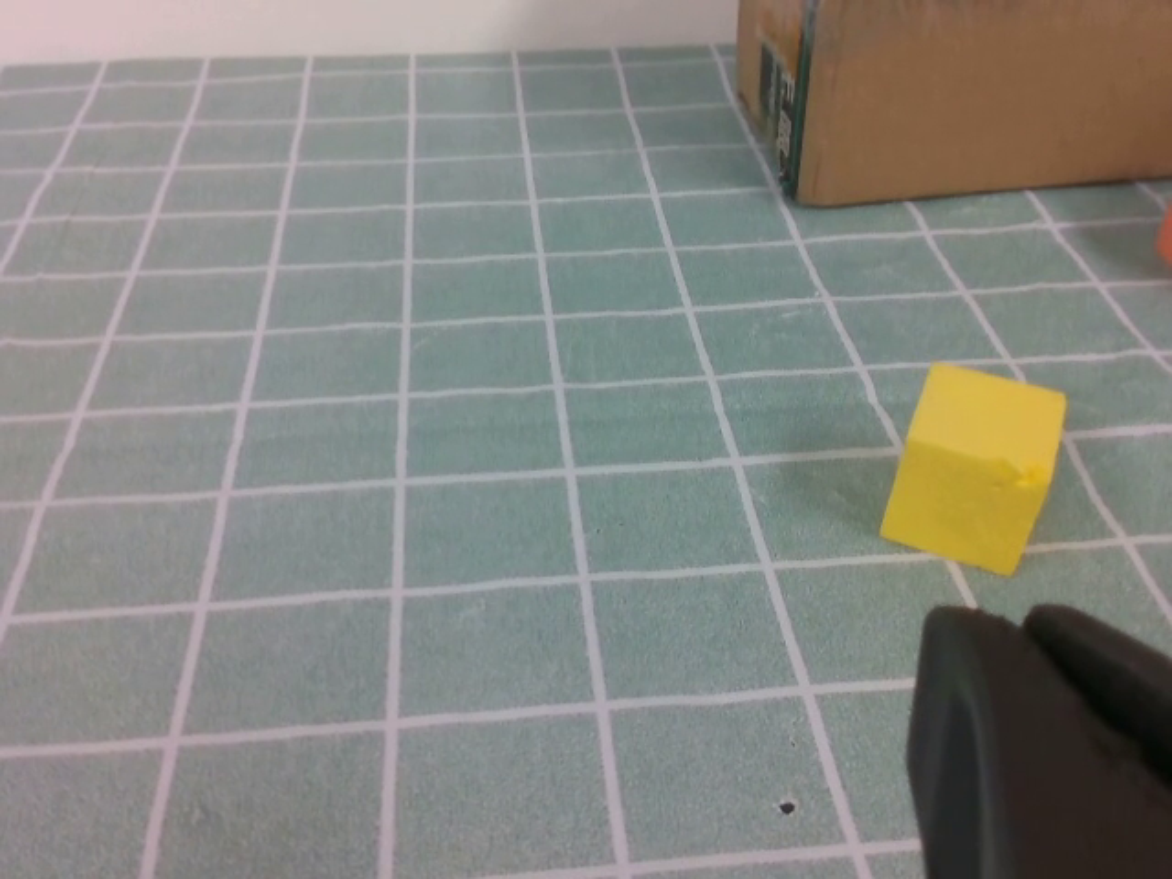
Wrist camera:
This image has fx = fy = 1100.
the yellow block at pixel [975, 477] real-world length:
49 millimeters
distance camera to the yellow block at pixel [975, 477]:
274 millimeters
